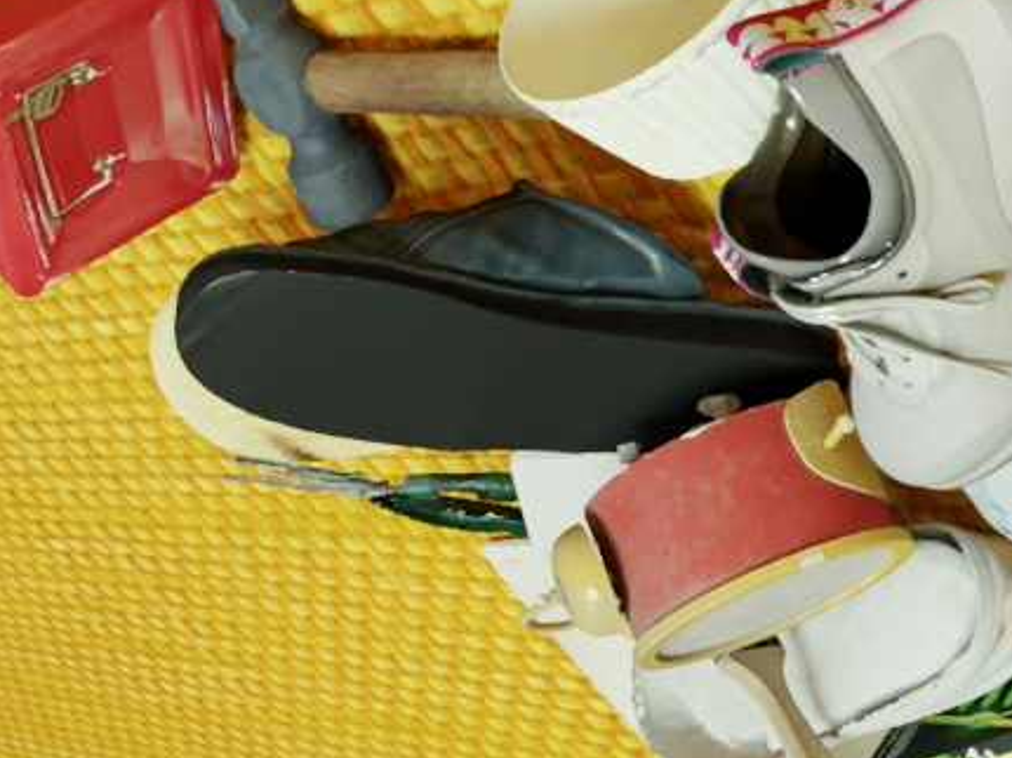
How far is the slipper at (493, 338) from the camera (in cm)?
83.1
